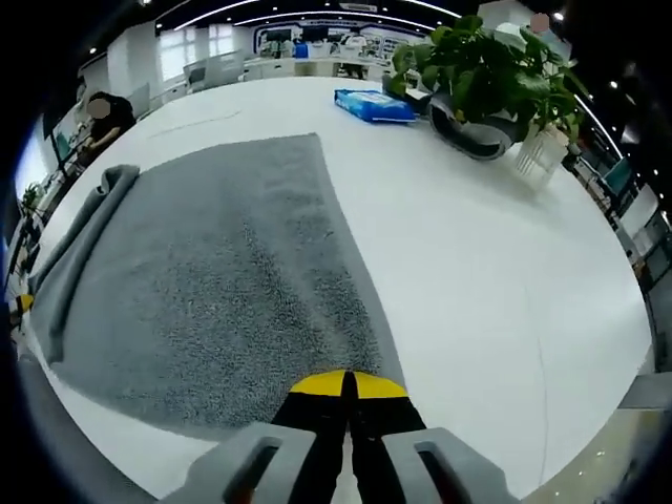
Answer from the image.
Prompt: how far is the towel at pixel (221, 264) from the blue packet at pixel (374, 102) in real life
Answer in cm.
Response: approximately 38.2 cm

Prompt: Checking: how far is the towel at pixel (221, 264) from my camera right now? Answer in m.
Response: approximately 0.147 m

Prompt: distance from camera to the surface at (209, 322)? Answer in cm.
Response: approximately 12.3 cm

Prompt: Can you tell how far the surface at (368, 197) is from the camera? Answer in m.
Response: approximately 0.207 m

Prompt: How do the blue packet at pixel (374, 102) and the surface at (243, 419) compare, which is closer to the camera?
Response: the surface at (243, 419)

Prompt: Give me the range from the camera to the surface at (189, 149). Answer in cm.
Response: approximately 25.5 cm

